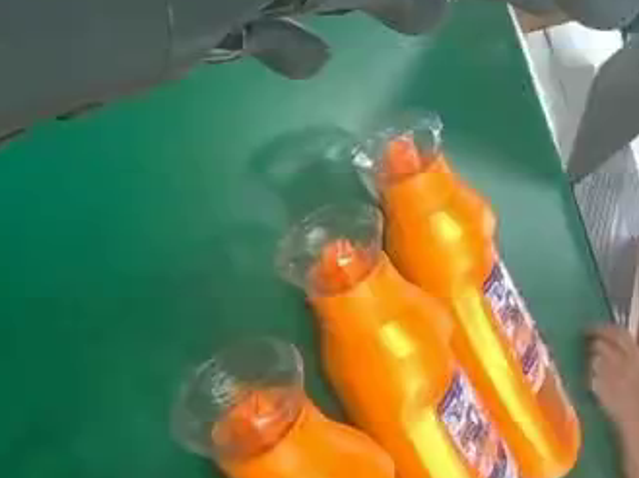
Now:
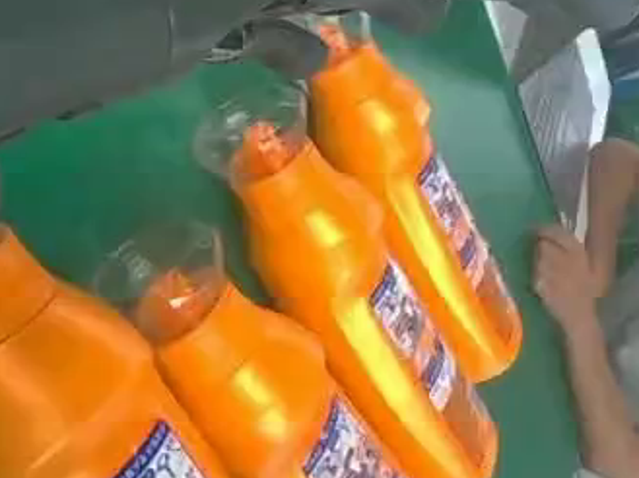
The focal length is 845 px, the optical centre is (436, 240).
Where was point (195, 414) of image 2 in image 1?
out of view
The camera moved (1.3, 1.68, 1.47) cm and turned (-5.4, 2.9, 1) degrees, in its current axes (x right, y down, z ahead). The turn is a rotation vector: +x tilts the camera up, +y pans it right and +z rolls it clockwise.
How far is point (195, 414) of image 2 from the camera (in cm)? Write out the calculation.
In image 1: out of view, so can't triangulate
Depth by eye ≈ 33.4 cm
